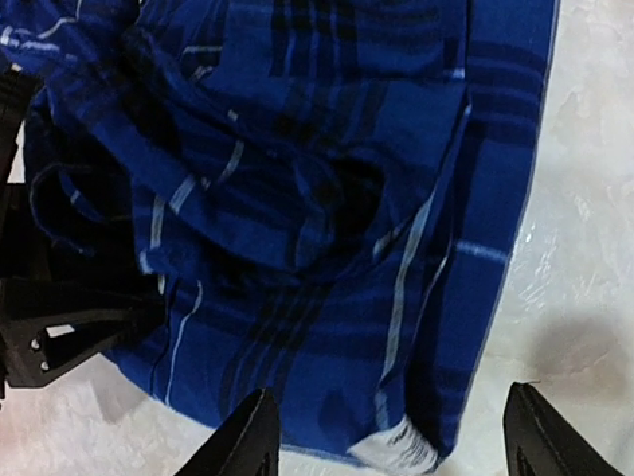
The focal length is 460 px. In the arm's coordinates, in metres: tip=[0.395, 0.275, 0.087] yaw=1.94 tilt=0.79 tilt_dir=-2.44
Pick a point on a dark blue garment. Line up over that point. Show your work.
Dark blue garment: at (310, 113)
Going straight down, the gripper lands at: (450, 374)
Gap right in the picture ≈ -0.042 m
Gap up in the picture ≈ 0.096 m
Picture right, in the arm's axes = (cos(yaw), sin(yaw)) = (cos(1.94), sin(1.94)) = (-0.361, 0.933)
Picture up, in the arm's axes = (-sin(yaw), cos(yaw)) = (-0.933, -0.361)
Move = gap right · picture right + gap up · picture up = -0.042 · (-0.361, 0.933) + 0.096 · (-0.933, -0.361) = (-0.074, -0.074) m
New position = tip + move = (0.395, 0.275) + (-0.074, -0.074) = (0.321, 0.201) m
Length of the move = √((-0.074)² + (-0.074)²) = 0.105 m
Already lined up (within 0.02 m)? 0.105 ≥ 0.02, so no
